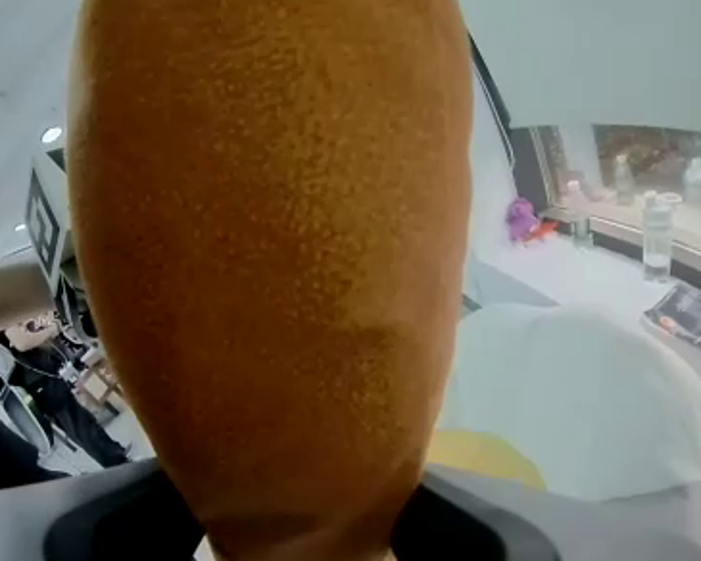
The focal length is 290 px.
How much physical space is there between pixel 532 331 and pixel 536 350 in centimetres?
4.7

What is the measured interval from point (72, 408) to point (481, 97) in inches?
99.42

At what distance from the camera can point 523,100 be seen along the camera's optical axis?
2.718 feet

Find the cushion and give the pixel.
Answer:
(267, 216)

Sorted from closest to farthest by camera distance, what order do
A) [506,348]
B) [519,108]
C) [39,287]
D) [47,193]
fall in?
[47,193], [39,287], [506,348], [519,108]

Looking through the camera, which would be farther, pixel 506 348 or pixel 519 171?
pixel 519 171

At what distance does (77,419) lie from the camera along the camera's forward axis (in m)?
1.15

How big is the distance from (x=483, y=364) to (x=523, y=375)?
113 mm

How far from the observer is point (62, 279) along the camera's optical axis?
124mm

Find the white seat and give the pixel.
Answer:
(596, 392)

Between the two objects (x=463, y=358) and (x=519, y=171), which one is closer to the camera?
(x=463, y=358)

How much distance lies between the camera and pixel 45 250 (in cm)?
12.2

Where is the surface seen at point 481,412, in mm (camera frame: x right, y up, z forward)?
(368, -348, 728)

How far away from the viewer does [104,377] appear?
1.83 m

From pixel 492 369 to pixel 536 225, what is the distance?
2.038 ft

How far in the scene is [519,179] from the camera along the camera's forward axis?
104.1 centimetres

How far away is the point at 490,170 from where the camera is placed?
3.361ft

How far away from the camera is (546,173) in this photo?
1.03 metres

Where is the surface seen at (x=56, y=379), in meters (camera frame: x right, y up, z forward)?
(-1.719, -0.539, 1.122)
